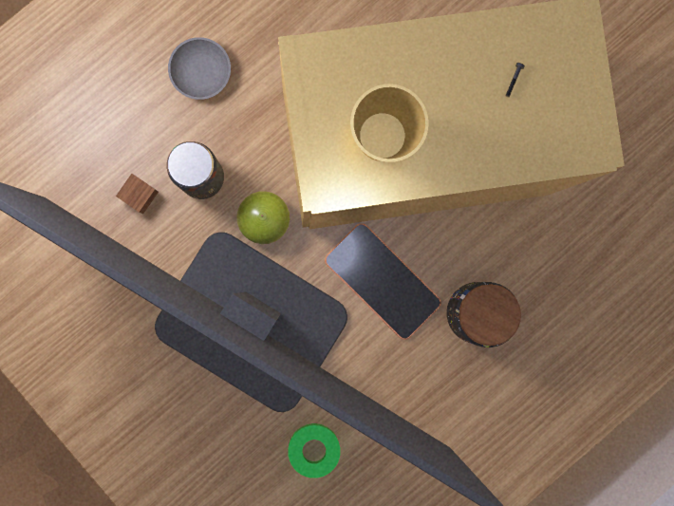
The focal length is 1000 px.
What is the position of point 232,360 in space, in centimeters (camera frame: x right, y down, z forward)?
(-14.0, 14.3, 133.1)

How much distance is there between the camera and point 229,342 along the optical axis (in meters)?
0.859

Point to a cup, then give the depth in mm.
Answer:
(389, 122), 1051 mm

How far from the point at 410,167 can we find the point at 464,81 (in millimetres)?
109

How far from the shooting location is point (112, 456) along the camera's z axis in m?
1.331

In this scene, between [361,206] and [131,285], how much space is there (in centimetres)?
29.0

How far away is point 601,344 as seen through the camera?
4.462 feet

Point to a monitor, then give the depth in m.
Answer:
(244, 327), 1.064 m

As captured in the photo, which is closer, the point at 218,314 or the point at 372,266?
the point at 218,314

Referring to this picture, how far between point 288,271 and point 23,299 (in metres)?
0.355

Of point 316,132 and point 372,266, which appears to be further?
point 372,266

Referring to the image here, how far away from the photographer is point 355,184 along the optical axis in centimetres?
105.2

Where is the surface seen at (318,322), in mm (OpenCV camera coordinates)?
(-25, 93, 1337)

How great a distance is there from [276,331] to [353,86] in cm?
40.8

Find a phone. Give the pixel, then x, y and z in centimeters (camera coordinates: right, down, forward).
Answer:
[383,281], at (6.2, 3.8, 134.3)

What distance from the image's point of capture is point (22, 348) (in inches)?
52.40

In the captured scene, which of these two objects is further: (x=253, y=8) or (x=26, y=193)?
(x=253, y=8)

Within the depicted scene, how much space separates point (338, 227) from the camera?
4.435 feet

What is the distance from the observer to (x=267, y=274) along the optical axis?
1.336 metres

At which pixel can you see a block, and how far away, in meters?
(137, 194), 1.306 meters

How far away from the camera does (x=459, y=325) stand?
126.7 cm
